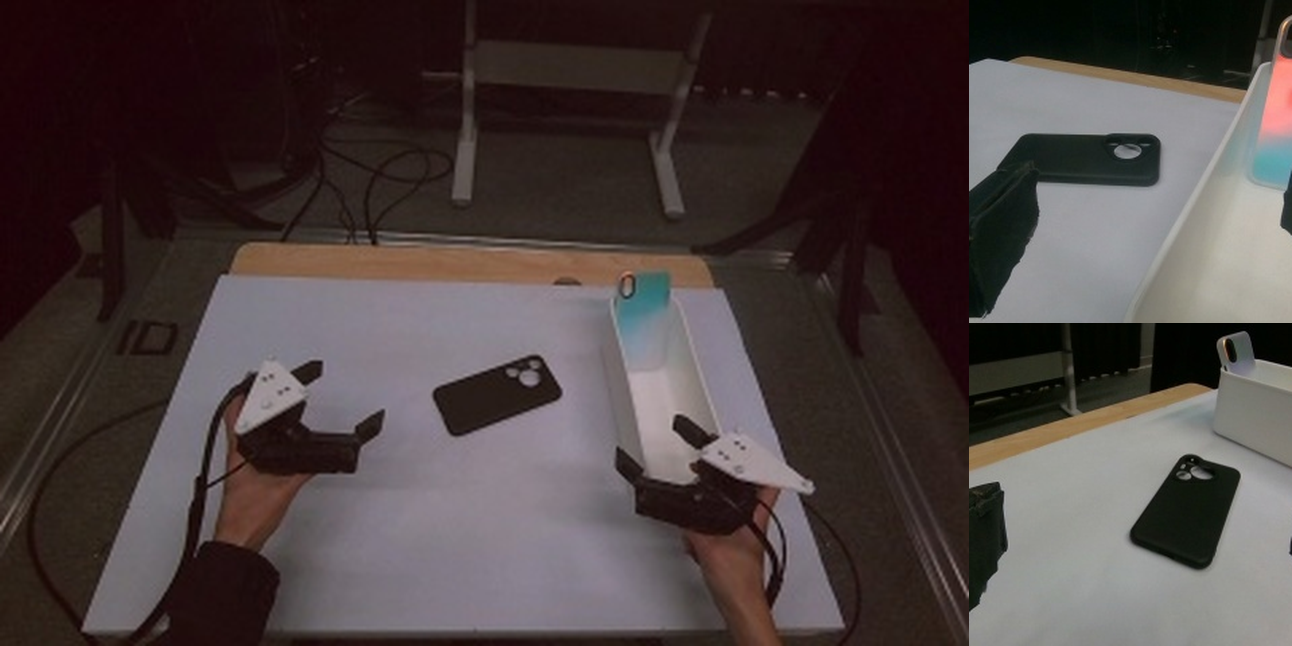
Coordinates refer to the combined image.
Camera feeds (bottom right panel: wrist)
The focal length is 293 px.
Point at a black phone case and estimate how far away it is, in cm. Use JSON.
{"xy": [1186, 507], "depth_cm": 29.9}
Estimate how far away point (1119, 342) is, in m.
2.42
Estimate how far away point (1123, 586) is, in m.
0.24
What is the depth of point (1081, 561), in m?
0.26
